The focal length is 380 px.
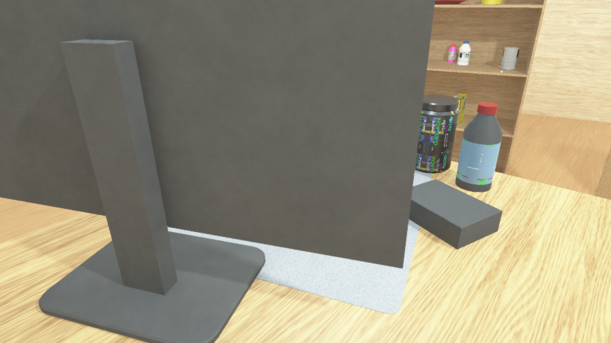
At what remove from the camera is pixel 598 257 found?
50.4cm

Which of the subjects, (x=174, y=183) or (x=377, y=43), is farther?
(x=174, y=183)

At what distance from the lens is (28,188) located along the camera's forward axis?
468 millimetres

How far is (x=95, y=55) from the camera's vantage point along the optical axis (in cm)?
32.9

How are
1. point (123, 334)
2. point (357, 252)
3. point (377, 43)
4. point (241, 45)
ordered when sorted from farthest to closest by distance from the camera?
point (123, 334) > point (357, 252) > point (241, 45) > point (377, 43)

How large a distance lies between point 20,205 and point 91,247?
1973mm

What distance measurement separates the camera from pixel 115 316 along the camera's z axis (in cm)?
40.4

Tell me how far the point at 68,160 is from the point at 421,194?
1.555ft

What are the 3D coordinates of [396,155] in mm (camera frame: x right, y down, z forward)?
(74, -13, 314)

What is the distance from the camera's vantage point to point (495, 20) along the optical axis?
215.1 cm

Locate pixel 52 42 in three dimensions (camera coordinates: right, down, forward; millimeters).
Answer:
(-243, -124, 370)

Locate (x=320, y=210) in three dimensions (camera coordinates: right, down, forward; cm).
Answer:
(1.4, 3.6, 35.7)

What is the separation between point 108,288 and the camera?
44.2 centimetres

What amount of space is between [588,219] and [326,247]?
0.467 meters

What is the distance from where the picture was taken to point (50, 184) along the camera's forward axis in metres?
0.452

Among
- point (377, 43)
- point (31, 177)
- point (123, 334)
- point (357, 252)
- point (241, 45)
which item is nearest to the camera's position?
point (377, 43)

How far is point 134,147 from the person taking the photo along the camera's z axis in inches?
14.13

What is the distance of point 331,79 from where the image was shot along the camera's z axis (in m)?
0.304

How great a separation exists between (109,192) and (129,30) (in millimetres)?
162

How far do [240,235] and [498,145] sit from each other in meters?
0.472

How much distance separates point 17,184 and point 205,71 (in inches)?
12.43
